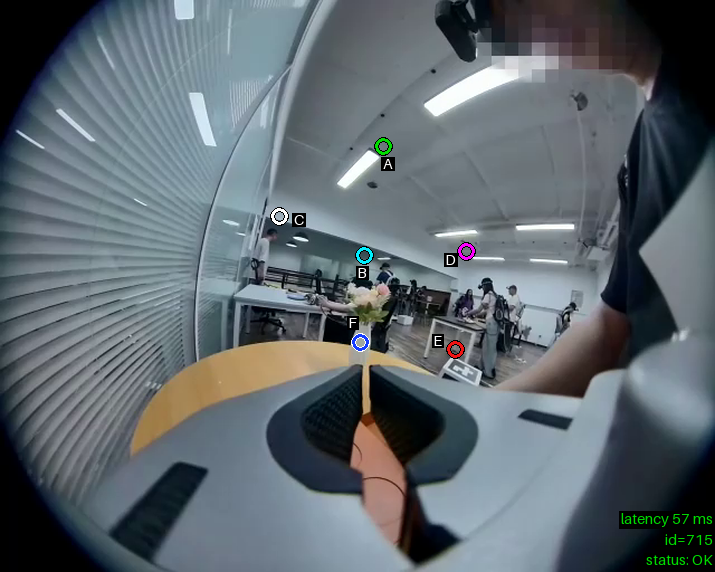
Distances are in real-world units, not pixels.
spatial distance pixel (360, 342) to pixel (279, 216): 12.7 ft
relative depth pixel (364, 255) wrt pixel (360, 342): 15.7 ft
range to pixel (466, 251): 18.9 ft
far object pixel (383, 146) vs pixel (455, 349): Pixel (455, 349)
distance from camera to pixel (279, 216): 11.4 ft
